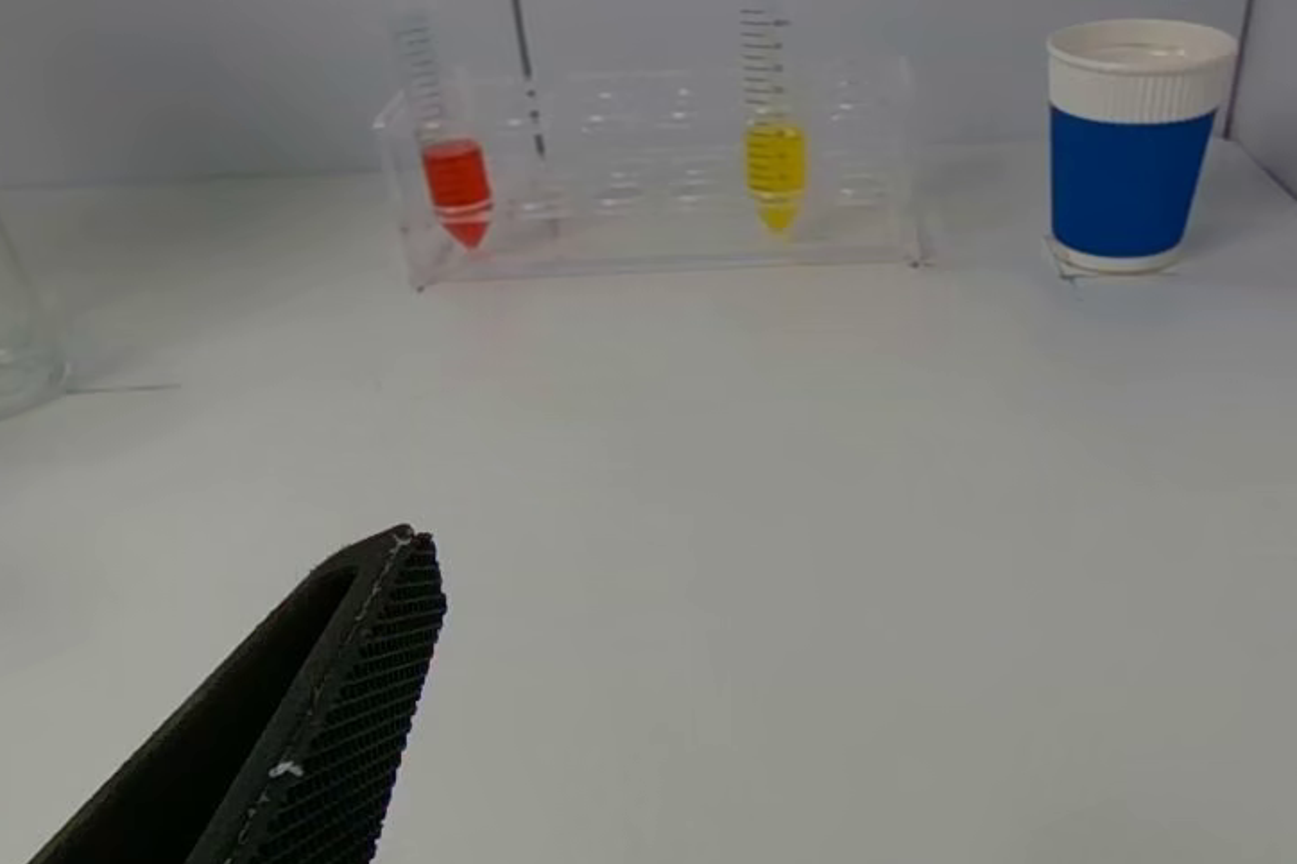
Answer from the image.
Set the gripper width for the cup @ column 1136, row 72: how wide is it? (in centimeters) ~6.4 centimeters
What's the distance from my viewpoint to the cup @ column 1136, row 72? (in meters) ~0.458 meters
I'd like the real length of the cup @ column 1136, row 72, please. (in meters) ~0.109 meters
